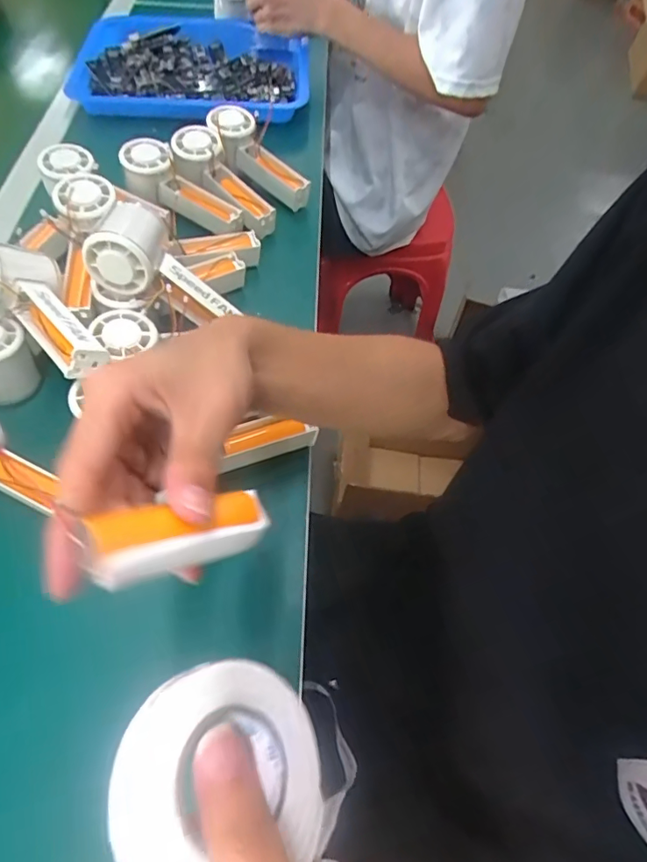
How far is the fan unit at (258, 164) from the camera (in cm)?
59.2
